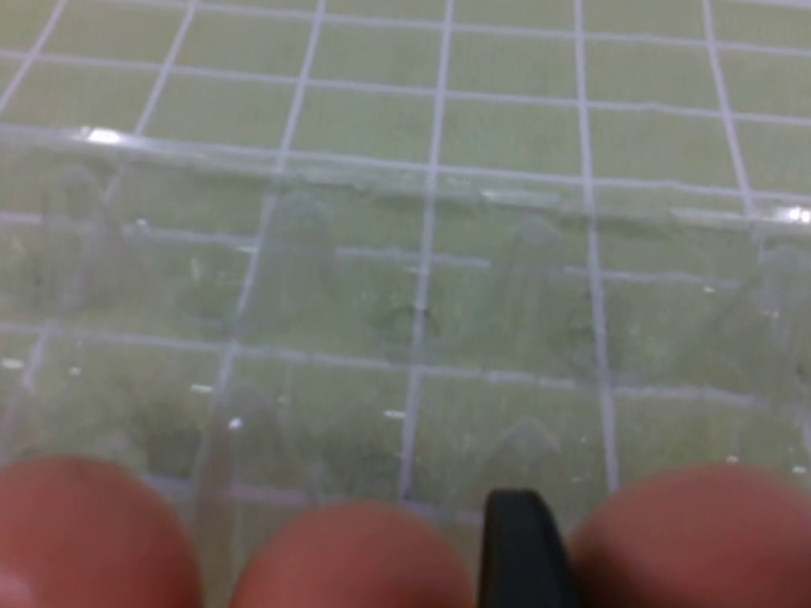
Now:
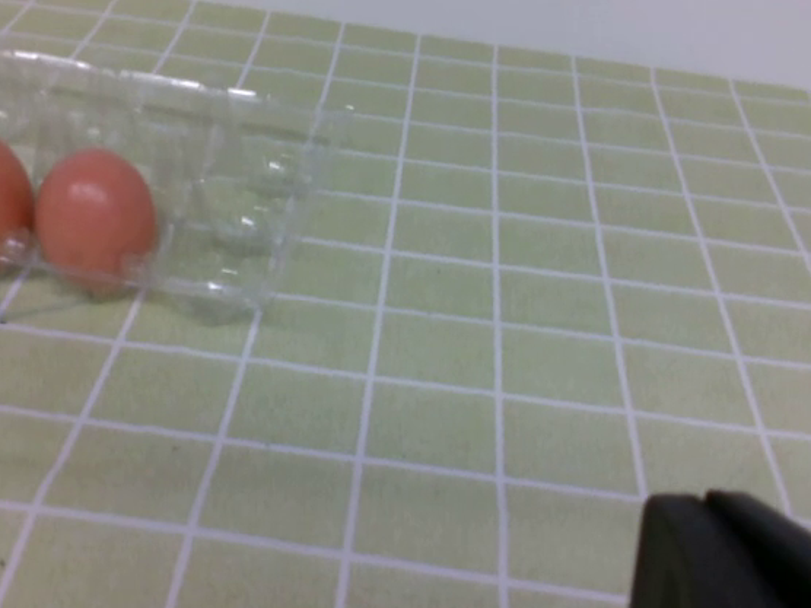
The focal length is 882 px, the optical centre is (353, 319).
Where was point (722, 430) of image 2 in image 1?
out of view
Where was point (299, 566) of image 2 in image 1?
out of view
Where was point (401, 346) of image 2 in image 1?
out of view
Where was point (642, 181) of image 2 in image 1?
out of view
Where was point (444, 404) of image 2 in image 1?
out of view
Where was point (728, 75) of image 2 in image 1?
out of view
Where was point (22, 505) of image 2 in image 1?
out of view
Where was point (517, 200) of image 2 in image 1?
out of view
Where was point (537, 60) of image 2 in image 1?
out of view
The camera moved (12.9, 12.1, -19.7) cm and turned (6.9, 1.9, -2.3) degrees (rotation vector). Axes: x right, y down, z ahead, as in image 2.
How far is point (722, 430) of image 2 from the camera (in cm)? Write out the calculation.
Same point in image 1: out of view, so can't triangulate
Depth by eye ≈ 33.3 cm
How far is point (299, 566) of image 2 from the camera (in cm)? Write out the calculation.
Same point in image 1: out of view, so can't triangulate
Depth by eye ≈ 27.1 cm
